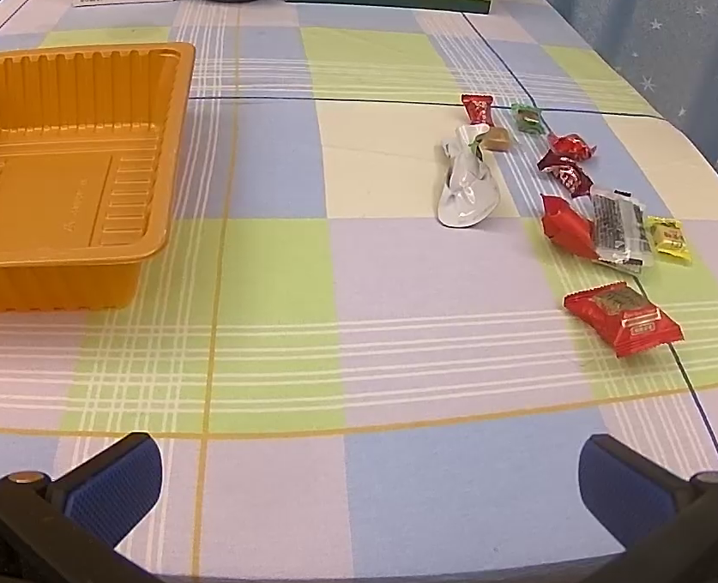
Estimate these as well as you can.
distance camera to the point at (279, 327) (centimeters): 37.1
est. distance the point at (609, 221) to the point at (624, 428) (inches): 6.8
